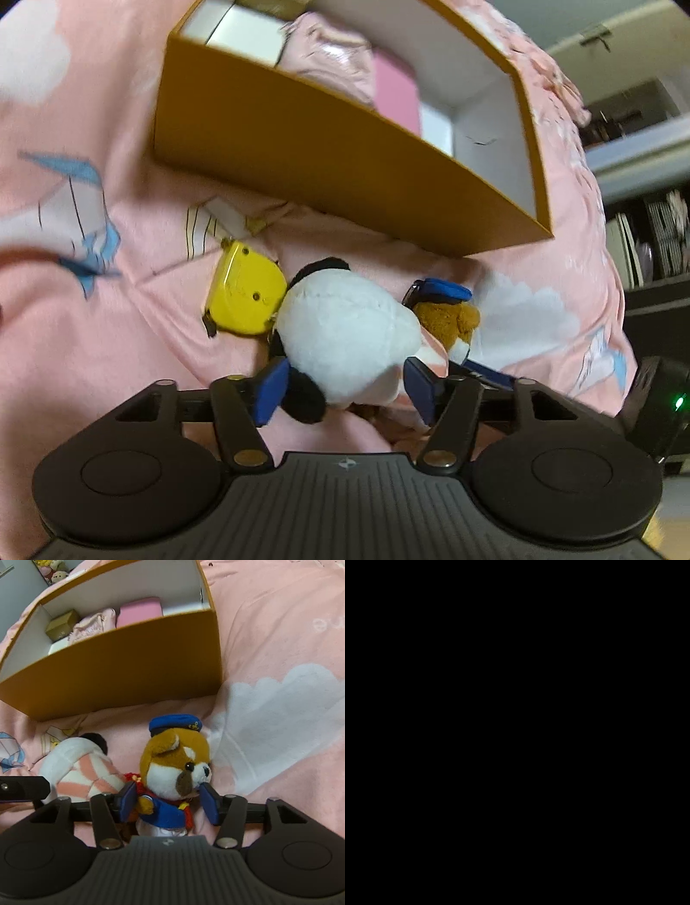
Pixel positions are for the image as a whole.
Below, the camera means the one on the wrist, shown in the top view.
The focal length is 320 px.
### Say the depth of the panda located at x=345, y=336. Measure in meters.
0.155 m

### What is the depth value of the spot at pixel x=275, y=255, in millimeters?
216 mm

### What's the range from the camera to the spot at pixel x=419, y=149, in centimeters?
15.3 cm

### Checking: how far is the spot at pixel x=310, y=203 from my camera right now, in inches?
9.0 in

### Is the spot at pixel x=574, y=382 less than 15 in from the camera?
yes

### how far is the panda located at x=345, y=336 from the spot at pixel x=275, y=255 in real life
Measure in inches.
3.6 in

